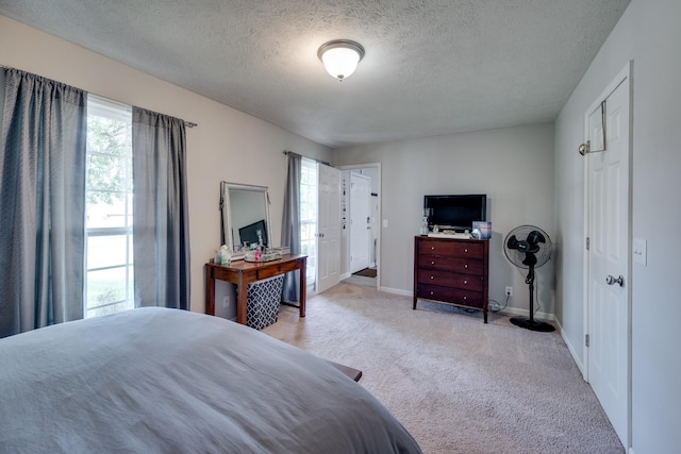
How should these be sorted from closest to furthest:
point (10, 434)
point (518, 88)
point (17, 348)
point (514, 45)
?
point (10, 434), point (17, 348), point (514, 45), point (518, 88)

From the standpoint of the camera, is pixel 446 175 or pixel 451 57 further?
pixel 446 175

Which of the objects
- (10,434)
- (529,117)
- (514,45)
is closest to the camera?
(10,434)

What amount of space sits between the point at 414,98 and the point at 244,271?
93.9 inches

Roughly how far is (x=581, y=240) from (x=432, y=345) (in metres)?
1.57

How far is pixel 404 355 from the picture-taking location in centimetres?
254

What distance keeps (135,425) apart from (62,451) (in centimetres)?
13

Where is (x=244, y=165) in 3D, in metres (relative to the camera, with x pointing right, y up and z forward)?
(-1.13, 0.73, 3.30)

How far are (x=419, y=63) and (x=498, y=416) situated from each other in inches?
99.2

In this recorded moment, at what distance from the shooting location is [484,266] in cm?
332

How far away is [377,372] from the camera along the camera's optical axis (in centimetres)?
226

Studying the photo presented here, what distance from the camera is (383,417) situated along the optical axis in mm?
917

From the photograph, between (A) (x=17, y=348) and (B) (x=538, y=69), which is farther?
(B) (x=538, y=69)

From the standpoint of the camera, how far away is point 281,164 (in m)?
3.84

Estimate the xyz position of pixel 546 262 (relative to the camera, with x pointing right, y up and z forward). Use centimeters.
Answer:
(235, -40, 321)

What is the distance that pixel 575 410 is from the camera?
1.84 metres

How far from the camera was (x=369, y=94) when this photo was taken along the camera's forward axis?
106 inches

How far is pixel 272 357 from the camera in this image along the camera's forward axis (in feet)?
3.43

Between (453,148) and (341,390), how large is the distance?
3.82m

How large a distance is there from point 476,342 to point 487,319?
0.73 meters

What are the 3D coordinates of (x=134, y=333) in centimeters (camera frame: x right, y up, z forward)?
(-87, -45, 118)

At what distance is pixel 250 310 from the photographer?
305cm

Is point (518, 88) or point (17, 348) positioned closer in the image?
point (17, 348)
